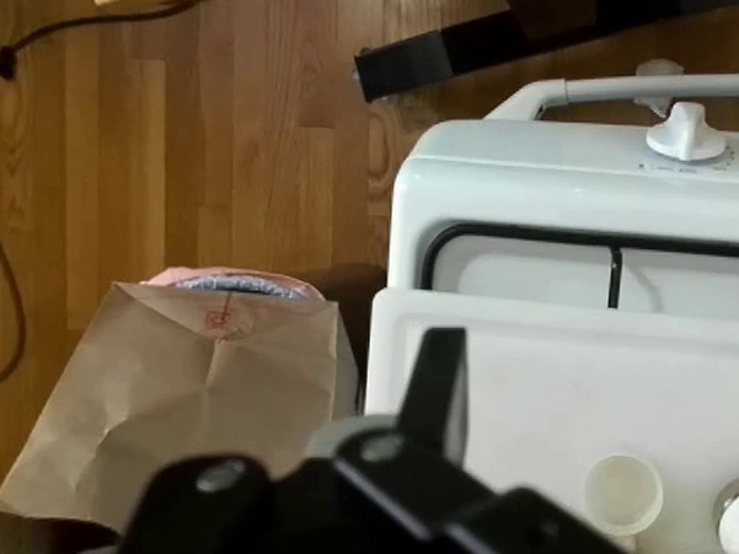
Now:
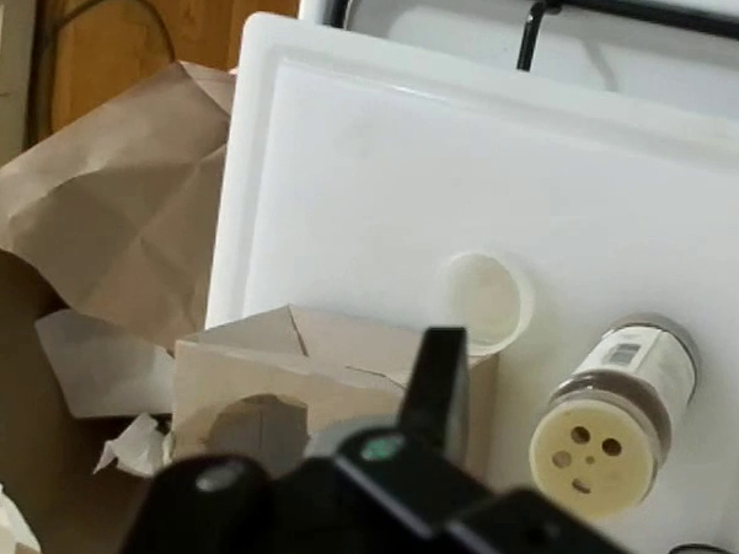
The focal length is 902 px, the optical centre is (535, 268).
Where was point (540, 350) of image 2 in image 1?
[667, 520]
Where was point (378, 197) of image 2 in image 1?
[517, 424]
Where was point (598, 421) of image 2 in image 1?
out of view
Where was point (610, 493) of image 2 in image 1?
out of view
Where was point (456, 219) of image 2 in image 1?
[587, 430]
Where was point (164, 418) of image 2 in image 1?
out of view
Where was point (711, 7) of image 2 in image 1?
[735, 238]
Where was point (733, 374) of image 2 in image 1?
out of view
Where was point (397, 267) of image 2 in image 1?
[541, 476]
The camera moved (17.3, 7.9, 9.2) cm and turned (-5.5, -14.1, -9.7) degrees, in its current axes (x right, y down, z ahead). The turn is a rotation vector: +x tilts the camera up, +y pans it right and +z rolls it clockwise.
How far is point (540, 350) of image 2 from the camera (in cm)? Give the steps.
In image 1: (667, 520)
Lens distortion: small
Corrected for the turn = (667, 520) rotated by (5.5, 14.1, 9.7) degrees = (860, 480)
Disparity in x = 860 − 540 = 320 px
Pixels from centre = 860 − 535 = 325 px
Depth = (focal length × move right − pixels from centre × move ahead) / disparity = (902 × 17.3 − 325 × 9.2) / 320 = (15604.6 − 2990) / 320 = 12614.6 / 320 = 39.4 cm
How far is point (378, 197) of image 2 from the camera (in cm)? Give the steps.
In image 1: (517, 424)
Lens distortion: small
Corrected for the turn = (517, 424) rotated by (5.5, 14.1, 9.7) degrees = (721, 352)
Disparity in x = 721 − 378 = 343 px
Pixels from centre = 721 − 535 = 186 px
Depth = (focal length × move right − pixels from centre × move ahead) / disparity = (902 × 17.3 − 186 × 9.2) / 343 = (15604.6 − 1711.2) / 343 = 13893.4 / 343 = 40.5 cm
